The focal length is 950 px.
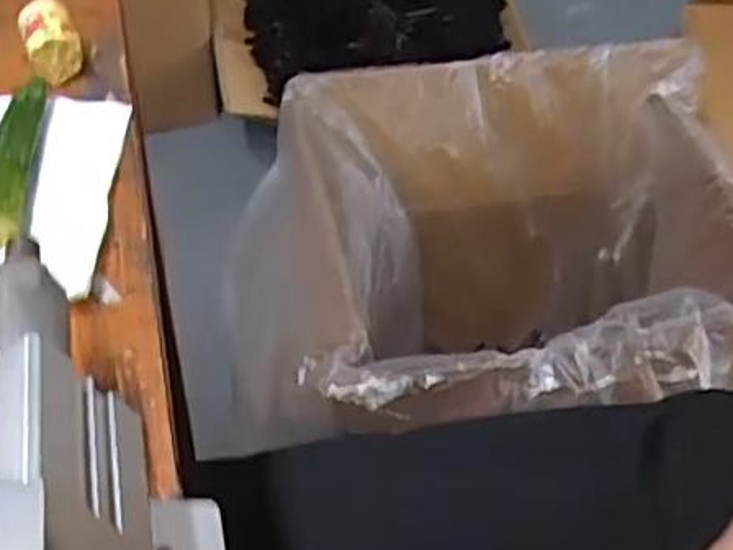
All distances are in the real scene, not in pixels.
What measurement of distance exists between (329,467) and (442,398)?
20.3 centimetres

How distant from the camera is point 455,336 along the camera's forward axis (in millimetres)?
1205

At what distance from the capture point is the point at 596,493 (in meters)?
0.467

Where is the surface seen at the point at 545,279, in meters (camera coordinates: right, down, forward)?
(0.218, 0.005, 1.183)

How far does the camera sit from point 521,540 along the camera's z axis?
0.463 m

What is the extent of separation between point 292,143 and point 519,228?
0.333m

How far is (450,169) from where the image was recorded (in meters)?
0.975

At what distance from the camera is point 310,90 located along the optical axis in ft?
2.975

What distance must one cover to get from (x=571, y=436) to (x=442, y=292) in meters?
0.663

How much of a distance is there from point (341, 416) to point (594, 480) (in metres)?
0.245

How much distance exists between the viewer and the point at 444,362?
27.58 inches

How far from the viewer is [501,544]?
462mm

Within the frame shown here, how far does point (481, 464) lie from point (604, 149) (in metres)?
0.619

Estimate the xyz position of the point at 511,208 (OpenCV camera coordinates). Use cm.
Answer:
(15.6, -7.2, 104.6)

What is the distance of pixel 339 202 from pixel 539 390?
0.767 ft

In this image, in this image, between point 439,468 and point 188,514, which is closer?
point 188,514

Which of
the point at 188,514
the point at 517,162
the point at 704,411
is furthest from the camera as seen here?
the point at 517,162

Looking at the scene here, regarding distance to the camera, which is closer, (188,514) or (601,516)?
(188,514)

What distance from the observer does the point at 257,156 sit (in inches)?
57.70

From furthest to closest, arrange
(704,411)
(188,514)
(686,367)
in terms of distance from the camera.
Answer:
(686,367), (704,411), (188,514)

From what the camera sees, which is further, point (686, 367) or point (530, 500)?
point (686, 367)

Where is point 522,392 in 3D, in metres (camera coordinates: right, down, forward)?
(0.111, 0.084, 0.692)

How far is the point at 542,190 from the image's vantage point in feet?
3.394
